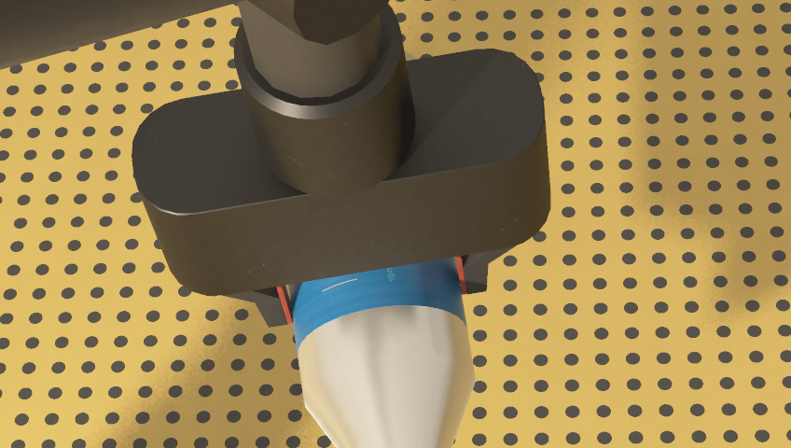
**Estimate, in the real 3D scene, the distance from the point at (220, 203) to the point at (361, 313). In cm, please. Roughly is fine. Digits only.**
11

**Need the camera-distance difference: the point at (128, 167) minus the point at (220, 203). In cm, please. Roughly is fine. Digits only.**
34

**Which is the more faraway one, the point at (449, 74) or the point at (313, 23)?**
point at (449, 74)

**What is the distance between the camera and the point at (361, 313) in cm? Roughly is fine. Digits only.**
88

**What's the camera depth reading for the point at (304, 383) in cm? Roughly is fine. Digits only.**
89

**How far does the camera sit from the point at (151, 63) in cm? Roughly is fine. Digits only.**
116

